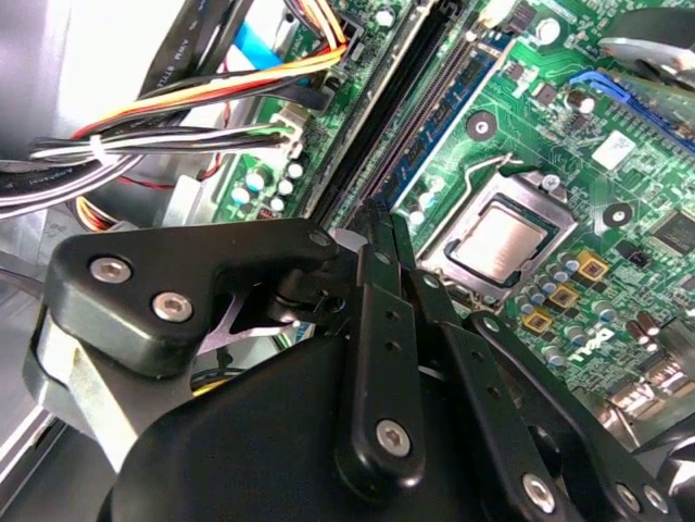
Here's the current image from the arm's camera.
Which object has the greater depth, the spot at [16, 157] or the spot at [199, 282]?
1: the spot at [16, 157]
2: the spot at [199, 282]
1
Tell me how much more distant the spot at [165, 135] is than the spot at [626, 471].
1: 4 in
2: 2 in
2
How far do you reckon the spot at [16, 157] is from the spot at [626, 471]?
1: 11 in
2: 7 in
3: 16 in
1
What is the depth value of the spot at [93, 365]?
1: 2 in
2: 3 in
2
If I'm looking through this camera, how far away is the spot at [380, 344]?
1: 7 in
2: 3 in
2
